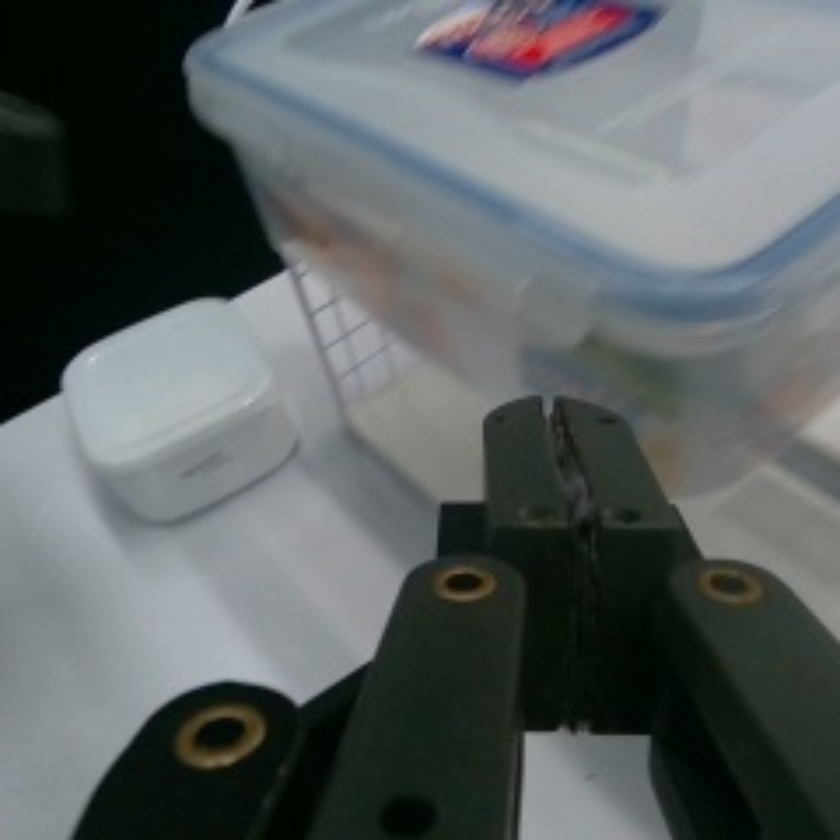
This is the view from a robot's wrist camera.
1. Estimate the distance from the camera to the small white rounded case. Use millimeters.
about 431 mm
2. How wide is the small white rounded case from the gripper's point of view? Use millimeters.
about 106 mm
